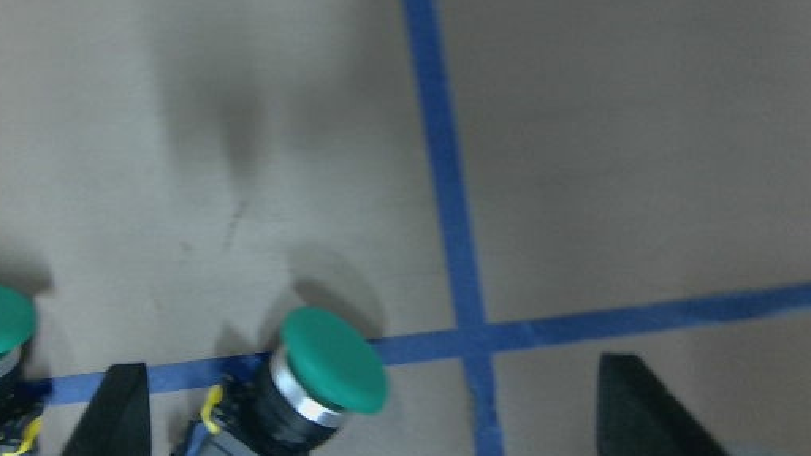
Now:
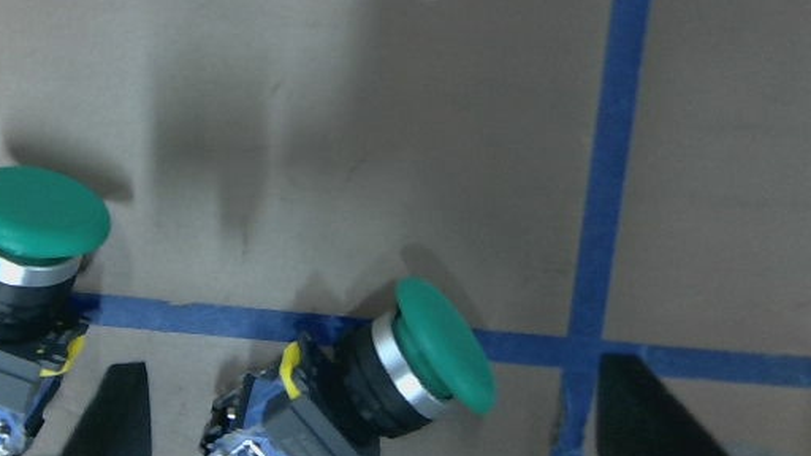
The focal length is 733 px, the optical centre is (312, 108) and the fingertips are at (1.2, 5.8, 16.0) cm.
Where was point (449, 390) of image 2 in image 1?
[338, 402]
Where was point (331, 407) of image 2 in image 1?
[252, 435]
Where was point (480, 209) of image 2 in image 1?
[351, 233]
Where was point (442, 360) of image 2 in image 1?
[326, 379]
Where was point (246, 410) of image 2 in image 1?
[186, 453]
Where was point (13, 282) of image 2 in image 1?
out of view
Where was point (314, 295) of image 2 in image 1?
[229, 340]
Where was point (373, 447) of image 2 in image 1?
out of view
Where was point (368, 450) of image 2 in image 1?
out of view
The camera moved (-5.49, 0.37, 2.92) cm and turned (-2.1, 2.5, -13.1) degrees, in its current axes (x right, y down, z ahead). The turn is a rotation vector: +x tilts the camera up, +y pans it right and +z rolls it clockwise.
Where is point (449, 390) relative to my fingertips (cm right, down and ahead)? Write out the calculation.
In image 1: (338, 402)
Lens distortion: small
Without the rotation = (338, 402) rotated by (2.1, -2.5, 13.1) degrees = (243, 366)
Shift in x = 243 - 449 = -206 px
Pixels from centre = 243 - 312 = -69 px
Depth = (focal length × move right - pixels from centre × move ahead) / shift = (733 × (-5.49) - (-69) × 2.92) / (-206) = (-4024.17 - (-201.48)) / (-206) = -3822.69 / (-206) = 18.6 cm
Right of the camera = (x - centre x) × depth / focal length = (449 - 312) × 18.6 / 733 = 3.5 cm
Down from the camera = (y - centre y) × depth / focal length = (390 - 108) × 18.6 / 733 = 7.2 cm
From the fingertips = (right, down, depth) - fingertips = (3.5, 7.2, 18.6) - (1.2, 5.8, 16.0) = (2.3, 1.4, 2.6) cm
Would the fingertips close on that exact spot? no
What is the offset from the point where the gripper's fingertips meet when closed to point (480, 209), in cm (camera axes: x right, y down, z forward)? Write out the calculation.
In image 1: (351, 233)
Lens distortion: small
Without the rotation = (351, 233) rotated by (2.1, -2.5, 13.1) degrees = (293, 208)
Shift in x = 293 - 480 = -187 px
Pixels from centre = 293 - 312 = -19 px
Depth = (focal length × move right - pixels from centre × move ahead) / shift = (733 × (-5.49) - (-19) × 2.92) / (-187) = (-4024.17 - (-55.48)) / (-187) = -3968.69 / (-187) = 21.2 cm
Right of the camera = (x - centre x) × depth / focal length = (480 - 312) × 21.2 / 733 = 4.9 cm
Down from the camera = (y - centre y) × depth / focal length = (209 - 108) × 21.2 / 733 = 2.9 cm
From the fingertips = (right, down, depth) - fingertips = (4.9, 2.9, 21.2) - (1.2, 5.8, 16.0) = (3.7, -2.9, 5.2) cm
Would the fingertips close on that exact spot? no
